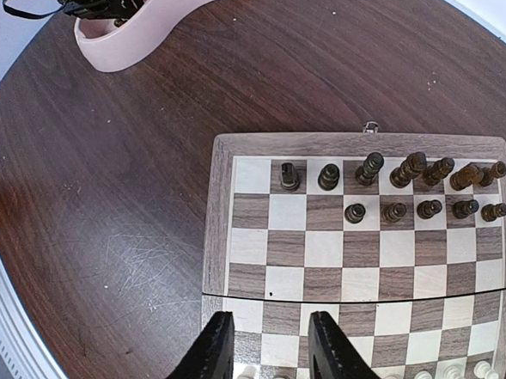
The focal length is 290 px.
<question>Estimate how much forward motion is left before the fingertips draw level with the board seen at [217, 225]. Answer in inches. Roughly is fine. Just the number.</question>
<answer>6</answer>
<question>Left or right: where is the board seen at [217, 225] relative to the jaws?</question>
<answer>left</answer>
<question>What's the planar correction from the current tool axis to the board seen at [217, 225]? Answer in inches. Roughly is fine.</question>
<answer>left: 2, down: 2</answer>
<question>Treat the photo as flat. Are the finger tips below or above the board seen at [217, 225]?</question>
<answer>below</answer>
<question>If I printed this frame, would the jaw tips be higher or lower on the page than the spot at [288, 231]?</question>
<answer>lower</answer>
